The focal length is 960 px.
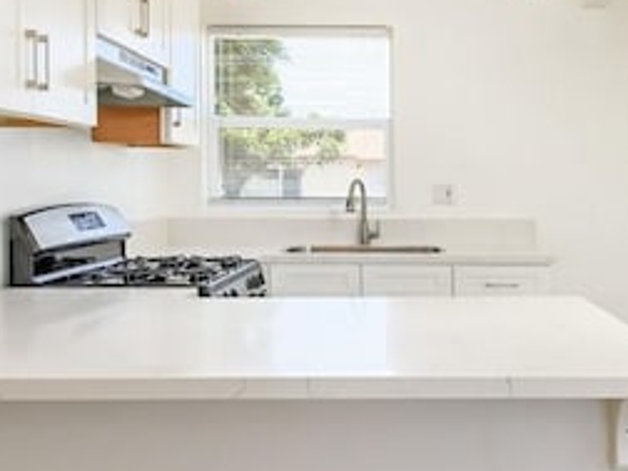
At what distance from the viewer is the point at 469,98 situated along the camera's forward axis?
5.11 meters

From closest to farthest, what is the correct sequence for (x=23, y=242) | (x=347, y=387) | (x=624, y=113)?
(x=347, y=387) → (x=23, y=242) → (x=624, y=113)

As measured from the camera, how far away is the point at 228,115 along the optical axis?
17.3ft

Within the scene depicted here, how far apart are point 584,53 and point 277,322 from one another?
3.51m

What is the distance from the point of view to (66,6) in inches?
107

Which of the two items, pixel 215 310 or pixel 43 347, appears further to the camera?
pixel 215 310

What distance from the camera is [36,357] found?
1.79 metres

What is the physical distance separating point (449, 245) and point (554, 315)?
2936 mm

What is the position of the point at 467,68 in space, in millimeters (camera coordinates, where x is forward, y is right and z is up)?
(5111, 825, 890)

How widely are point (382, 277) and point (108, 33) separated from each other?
5.87 ft

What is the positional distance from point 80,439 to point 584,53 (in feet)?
13.0

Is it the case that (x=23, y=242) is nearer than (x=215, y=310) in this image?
No

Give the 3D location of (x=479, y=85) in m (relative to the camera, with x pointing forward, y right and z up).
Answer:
(5.11, 0.89, 0.80)

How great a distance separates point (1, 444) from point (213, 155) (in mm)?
3455

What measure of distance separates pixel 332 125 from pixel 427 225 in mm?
741

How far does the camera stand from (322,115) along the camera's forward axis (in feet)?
17.1

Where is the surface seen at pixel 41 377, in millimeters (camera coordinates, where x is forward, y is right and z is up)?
(1604, -435, -231)

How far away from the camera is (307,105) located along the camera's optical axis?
524 cm

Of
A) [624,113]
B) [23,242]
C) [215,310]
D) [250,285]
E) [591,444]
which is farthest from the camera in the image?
[624,113]

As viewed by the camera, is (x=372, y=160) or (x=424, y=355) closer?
(x=424, y=355)

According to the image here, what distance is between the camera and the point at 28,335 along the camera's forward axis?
6.81 feet

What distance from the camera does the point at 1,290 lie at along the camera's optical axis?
310 cm

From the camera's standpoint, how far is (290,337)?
193 centimetres
